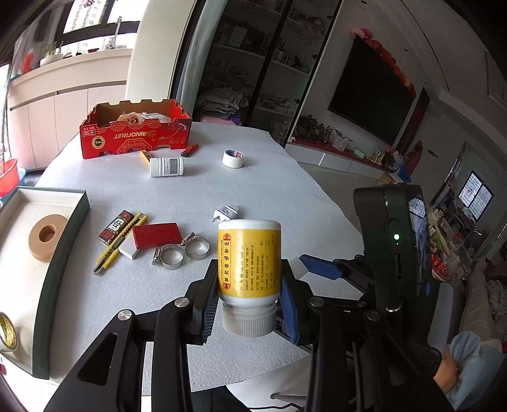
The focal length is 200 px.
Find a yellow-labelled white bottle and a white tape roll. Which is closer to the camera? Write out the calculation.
Yellow-labelled white bottle: pixel (249, 245), depth ≈ 9.3 cm
White tape roll: pixel (233, 157), depth ≈ 45.7 cm
Compare the depths: 9.3 < 45.7
Answer: yellow-labelled white bottle
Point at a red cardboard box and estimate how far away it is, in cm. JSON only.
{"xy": [104, 135], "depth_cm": 33.4}
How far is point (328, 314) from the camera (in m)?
0.07
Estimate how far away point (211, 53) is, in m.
1.06
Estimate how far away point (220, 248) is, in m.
0.10
